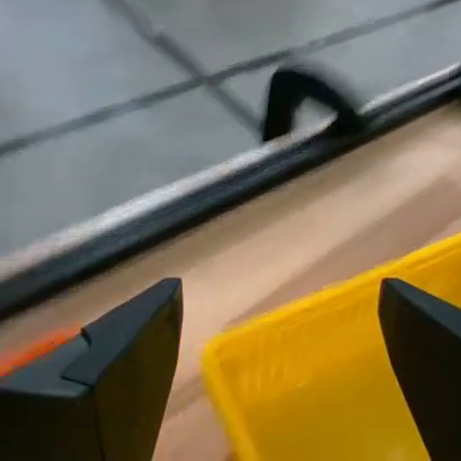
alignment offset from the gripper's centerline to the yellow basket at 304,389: 17 mm to the right, then 96 mm down
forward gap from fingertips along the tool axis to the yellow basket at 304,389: 78 mm
